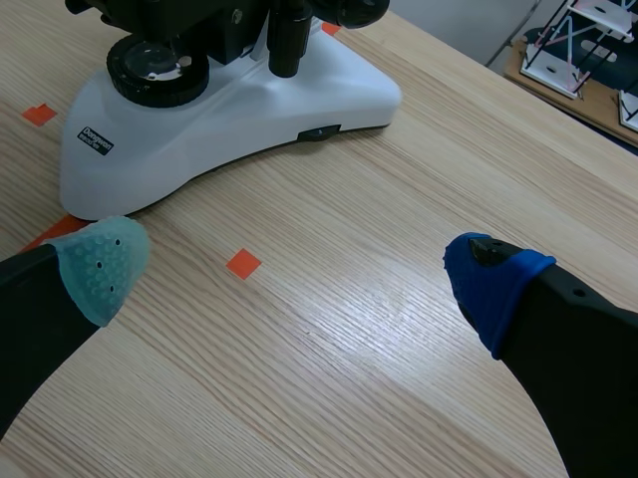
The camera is 27.8cm above the table.
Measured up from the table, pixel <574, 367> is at 21.3cm.
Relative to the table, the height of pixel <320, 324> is 0.0cm.
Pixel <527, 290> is 20.8cm above the table.
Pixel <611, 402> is 21.8cm above the table.
